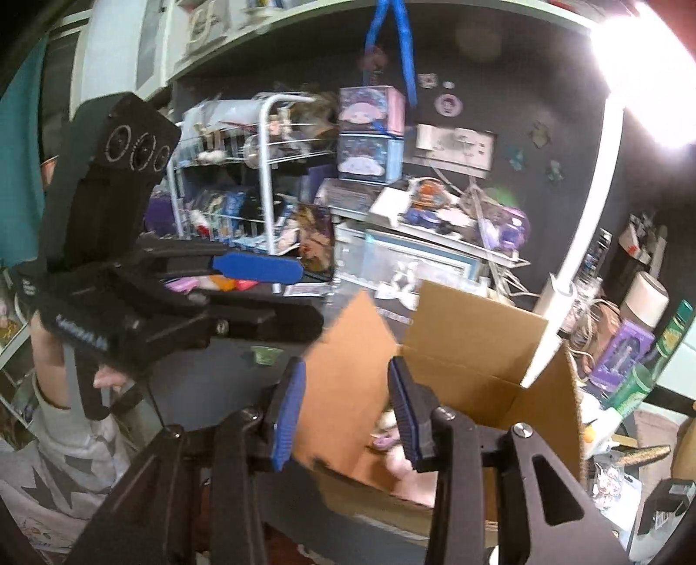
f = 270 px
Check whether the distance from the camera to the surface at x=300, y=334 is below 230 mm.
Yes.
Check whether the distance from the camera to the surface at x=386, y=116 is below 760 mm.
Yes.
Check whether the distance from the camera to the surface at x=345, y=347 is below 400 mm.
Yes.
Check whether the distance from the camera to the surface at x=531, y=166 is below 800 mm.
Yes.
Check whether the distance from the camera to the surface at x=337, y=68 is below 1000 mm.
Yes.
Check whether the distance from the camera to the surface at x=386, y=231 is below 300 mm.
No.
